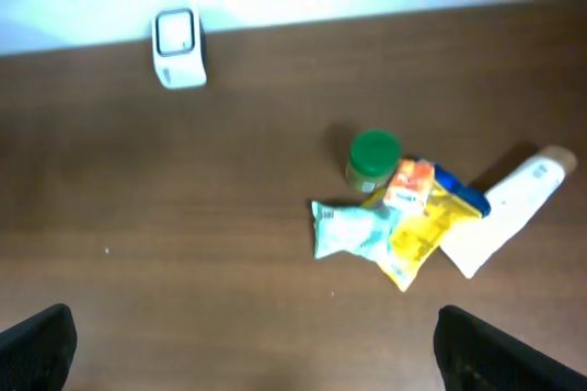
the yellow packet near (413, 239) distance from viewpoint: 0.485 metres.
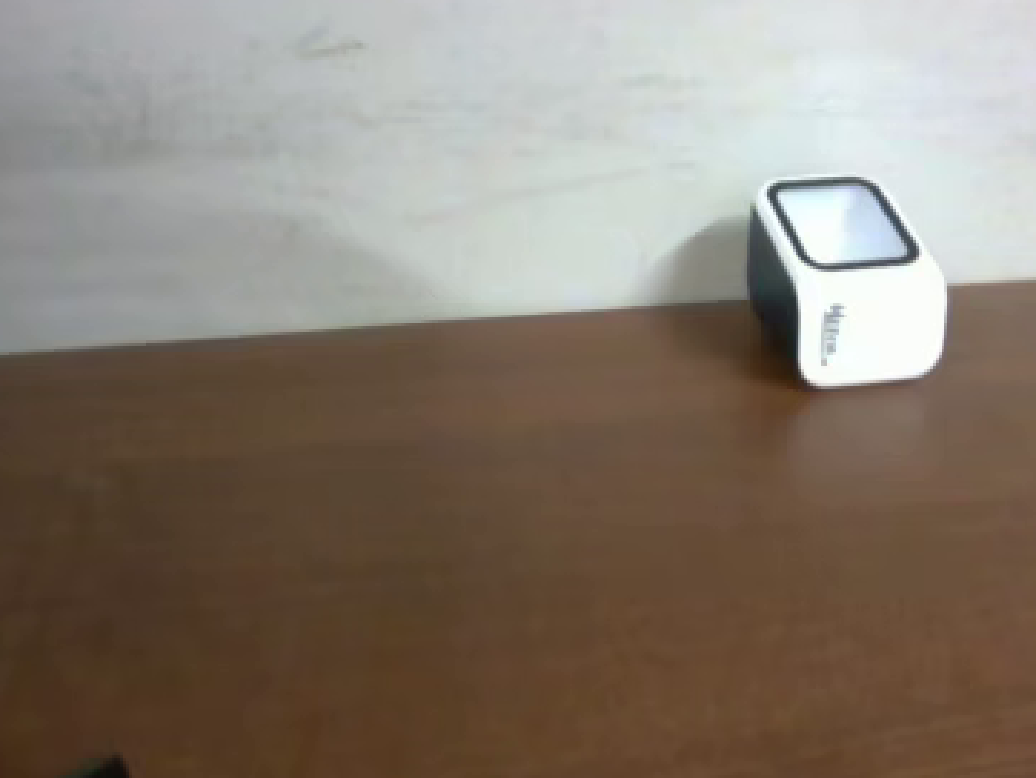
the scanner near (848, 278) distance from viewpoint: 0.513 metres.
